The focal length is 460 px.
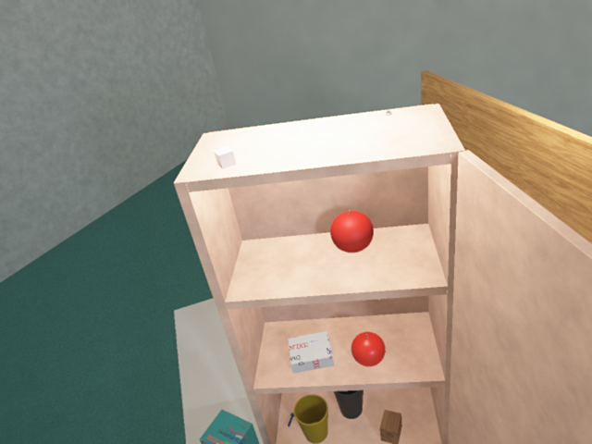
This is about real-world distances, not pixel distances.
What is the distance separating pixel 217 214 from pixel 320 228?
0.212 metres

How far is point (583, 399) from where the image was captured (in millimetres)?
449

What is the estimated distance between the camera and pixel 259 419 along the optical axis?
0.946 m

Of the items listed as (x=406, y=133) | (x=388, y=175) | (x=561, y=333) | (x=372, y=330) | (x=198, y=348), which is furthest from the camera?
(x=198, y=348)

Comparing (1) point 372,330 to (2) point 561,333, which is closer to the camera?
(2) point 561,333

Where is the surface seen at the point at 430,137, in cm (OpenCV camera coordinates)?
(18.8, -11.8, 63.9)

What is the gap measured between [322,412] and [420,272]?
18.54 inches

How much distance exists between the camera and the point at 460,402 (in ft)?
2.660

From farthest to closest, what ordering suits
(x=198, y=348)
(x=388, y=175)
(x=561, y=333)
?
1. (x=198, y=348)
2. (x=388, y=175)
3. (x=561, y=333)

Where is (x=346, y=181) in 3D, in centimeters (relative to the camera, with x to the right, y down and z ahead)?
(9.1, -7.3, 82.5)

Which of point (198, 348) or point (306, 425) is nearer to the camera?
point (306, 425)

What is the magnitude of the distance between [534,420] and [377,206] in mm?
421

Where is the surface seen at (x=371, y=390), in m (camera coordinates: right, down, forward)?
(0.183, 0.410, 1.112)

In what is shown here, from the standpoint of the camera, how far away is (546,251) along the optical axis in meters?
0.453

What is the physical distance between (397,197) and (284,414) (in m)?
0.607

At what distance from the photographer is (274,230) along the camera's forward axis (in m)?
0.896

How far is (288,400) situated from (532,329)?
0.747 m

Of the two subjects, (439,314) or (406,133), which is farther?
(439,314)

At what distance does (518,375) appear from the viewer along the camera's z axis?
0.571 metres

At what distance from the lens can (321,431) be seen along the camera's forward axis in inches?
39.14

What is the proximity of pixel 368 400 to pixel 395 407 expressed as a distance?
0.209 ft

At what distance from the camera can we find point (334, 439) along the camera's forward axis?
102.3 centimetres

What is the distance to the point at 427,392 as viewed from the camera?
3.556 ft
